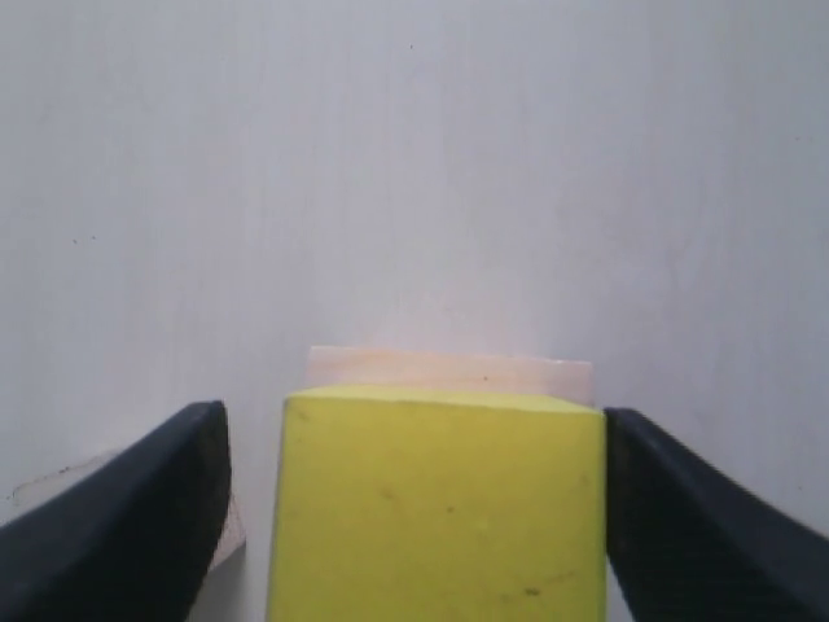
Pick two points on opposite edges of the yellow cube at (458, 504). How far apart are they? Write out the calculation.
Physical size ≈ 5.7 cm
Edge pixels: (277, 504), (604, 504)
Apparent size = 604 - 277 = 327 px
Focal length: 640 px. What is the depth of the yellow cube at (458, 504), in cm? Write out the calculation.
Depth = focal length × physical size / apparent size = 640 × 5.7 / 327 = 11.2 cm
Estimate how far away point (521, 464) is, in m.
0.113
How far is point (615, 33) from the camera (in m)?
0.271
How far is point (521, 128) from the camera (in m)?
0.266
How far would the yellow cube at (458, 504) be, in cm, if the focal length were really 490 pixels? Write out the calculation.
Depth = focal length × physical size / apparent size = 490 × 5.7 / 327 = 8.5 cm
